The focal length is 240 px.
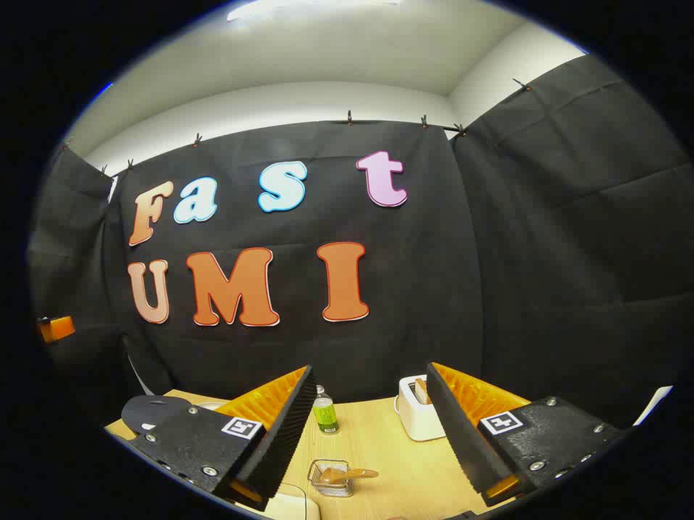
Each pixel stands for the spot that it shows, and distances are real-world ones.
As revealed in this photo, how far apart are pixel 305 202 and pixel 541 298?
3.005 feet

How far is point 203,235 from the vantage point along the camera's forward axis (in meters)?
0.794

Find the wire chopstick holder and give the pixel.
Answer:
[329,478]

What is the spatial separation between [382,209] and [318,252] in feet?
0.980

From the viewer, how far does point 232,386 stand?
2.368 feet

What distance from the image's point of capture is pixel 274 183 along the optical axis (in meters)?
0.815

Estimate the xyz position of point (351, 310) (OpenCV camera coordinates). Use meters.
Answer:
(0.015, 0.196, 0.774)

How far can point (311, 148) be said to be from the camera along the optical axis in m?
0.856

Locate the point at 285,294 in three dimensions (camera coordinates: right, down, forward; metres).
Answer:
(-0.218, 0.135, 0.775)

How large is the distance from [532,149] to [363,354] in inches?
41.61

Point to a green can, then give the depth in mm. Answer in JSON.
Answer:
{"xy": [325, 414], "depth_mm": 482}

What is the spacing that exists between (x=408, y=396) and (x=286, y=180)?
2.962 ft

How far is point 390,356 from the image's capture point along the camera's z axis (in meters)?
0.752

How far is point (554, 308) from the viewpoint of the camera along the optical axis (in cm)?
47.7

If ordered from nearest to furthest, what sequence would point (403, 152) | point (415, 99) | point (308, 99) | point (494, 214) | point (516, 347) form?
point (516, 347), point (494, 214), point (403, 152), point (308, 99), point (415, 99)

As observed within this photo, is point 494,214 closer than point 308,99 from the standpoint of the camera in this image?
Yes

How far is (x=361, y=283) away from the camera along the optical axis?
31.13 inches

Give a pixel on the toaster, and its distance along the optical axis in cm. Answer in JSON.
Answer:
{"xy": [417, 417], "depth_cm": 39.6}

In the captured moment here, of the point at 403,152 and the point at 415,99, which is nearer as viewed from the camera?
the point at 403,152

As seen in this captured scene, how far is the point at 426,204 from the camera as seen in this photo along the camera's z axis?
846mm
